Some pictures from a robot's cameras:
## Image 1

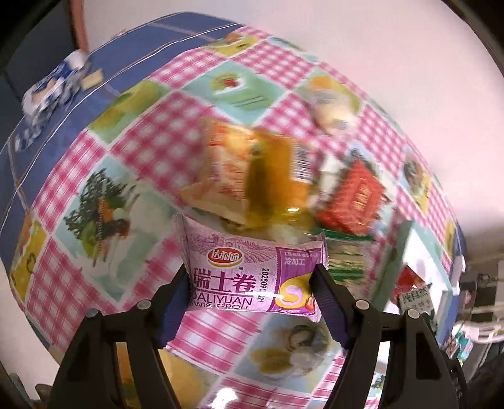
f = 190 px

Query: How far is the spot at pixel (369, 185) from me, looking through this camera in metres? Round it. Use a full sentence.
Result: Relative to the camera, the spot at pixel (369, 185) sits at a depth of 0.20 metres.
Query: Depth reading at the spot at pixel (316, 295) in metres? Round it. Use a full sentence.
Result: Measured from the camera, the spot at pixel (316, 295) is 0.10 metres away.
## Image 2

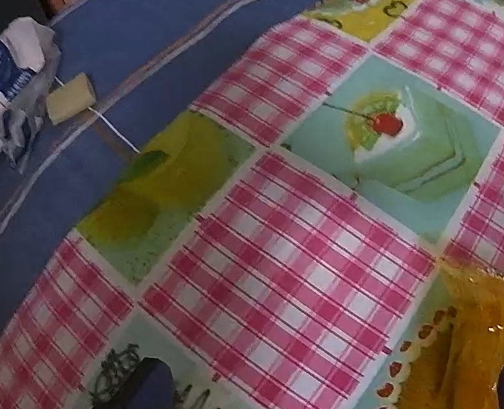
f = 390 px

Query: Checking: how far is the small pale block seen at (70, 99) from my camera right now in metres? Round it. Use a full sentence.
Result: The distance between the lens and the small pale block seen at (70, 99) is 0.28 metres.
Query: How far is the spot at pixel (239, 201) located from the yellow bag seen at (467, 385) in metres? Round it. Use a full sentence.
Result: The distance of the spot at pixel (239, 201) from the yellow bag seen at (467, 385) is about 0.16 metres.
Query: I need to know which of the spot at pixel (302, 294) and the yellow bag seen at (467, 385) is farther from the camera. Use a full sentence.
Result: Of the spot at pixel (302, 294) and the yellow bag seen at (467, 385), the more distant from the viewpoint is the spot at pixel (302, 294).
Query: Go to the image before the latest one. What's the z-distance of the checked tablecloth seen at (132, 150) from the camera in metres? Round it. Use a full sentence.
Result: The camera sees the checked tablecloth seen at (132, 150) at a depth of 0.17 metres.
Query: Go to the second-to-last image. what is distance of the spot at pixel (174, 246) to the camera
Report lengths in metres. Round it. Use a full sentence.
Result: The distance between the lens and the spot at pixel (174, 246) is 0.16 metres.
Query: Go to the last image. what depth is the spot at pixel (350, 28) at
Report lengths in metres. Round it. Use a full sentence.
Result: The camera is separated from the spot at pixel (350, 28) by 0.29 metres.
